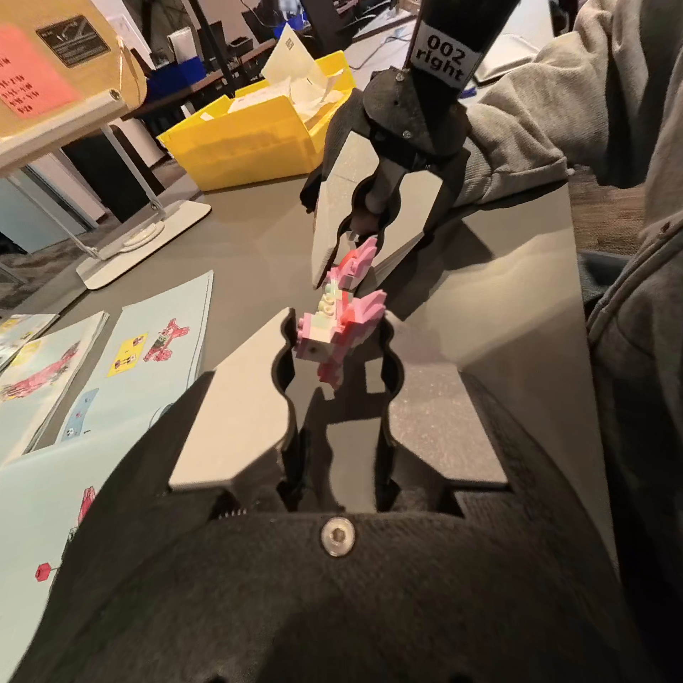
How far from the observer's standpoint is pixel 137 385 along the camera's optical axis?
25.3 centimetres

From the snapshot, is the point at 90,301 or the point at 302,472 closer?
the point at 302,472

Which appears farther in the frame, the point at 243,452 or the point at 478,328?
the point at 478,328

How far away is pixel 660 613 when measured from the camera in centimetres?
12.8

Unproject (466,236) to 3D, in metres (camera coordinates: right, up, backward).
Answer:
(0.110, 0.092, -0.252)

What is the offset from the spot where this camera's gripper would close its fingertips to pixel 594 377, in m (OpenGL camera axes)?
(0.145, -0.036, -0.012)

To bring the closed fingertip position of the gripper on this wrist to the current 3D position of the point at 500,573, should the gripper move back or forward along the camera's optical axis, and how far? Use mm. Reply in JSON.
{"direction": "back", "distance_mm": 106}

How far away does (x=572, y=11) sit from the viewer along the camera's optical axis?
4.456ft

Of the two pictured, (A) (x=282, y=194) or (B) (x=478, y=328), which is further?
(A) (x=282, y=194)

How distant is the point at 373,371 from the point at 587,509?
12.1cm

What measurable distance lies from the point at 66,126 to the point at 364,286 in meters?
0.480

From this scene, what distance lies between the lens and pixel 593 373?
0.165 meters

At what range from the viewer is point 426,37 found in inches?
6.54

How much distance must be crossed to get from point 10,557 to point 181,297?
24.3cm

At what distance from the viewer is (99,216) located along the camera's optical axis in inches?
135.52

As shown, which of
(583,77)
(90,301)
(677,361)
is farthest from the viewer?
(90,301)

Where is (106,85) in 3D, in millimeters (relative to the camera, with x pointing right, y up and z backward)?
(-333, 362, -405)

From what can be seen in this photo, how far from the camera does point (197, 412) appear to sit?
0.258ft

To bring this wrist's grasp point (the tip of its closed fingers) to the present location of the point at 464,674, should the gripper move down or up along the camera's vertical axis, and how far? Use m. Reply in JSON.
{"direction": "down", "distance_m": 0.058}

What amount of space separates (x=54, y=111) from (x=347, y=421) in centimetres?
54.7

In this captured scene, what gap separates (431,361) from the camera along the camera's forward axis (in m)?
0.099

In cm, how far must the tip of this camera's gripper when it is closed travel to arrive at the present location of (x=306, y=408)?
7.6

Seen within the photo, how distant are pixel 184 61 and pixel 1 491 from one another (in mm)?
2482

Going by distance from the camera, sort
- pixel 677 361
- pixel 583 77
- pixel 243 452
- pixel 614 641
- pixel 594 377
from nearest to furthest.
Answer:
pixel 614 641
pixel 243 452
pixel 677 361
pixel 594 377
pixel 583 77

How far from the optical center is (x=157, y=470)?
6.4 cm

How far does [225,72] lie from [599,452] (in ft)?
3.887

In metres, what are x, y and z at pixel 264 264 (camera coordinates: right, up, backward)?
(-0.088, 0.087, -0.326)
